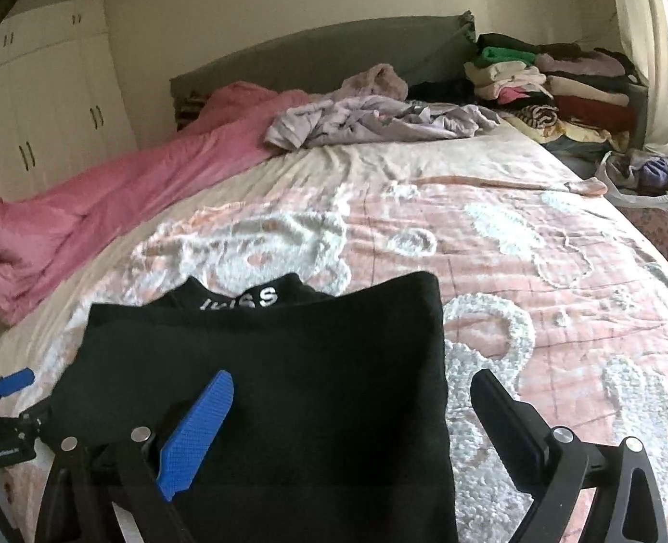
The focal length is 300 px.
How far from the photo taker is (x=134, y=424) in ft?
0.591

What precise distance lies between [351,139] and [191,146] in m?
0.516

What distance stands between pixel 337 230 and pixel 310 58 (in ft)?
5.500

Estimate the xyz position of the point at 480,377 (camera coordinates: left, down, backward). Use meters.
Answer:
(-0.055, 0.039, -0.096)

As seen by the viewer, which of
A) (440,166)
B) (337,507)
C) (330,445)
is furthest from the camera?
(440,166)

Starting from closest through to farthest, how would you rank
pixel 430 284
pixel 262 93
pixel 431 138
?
1. pixel 430 284
2. pixel 431 138
3. pixel 262 93

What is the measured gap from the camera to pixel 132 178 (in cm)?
77.6

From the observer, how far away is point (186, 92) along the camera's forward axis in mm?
1667

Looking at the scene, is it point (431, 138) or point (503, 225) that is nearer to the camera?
point (503, 225)

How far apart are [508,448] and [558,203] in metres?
0.447

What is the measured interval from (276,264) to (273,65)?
1.782m

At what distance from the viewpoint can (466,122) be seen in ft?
2.278

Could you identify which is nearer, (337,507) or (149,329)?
(337,507)

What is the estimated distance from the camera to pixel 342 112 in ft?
2.805

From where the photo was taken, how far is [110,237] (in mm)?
682

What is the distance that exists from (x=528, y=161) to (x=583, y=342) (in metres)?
0.518

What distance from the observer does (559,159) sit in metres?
1.014

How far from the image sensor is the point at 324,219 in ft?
1.327

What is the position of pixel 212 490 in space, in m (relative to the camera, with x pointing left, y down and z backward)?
(0.079, 0.134, -0.136)

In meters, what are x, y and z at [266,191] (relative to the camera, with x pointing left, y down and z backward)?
(0.143, -0.170, -0.602)

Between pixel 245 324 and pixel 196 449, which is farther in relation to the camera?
pixel 245 324

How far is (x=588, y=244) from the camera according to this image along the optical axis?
0.888 feet

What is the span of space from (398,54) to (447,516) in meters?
1.921
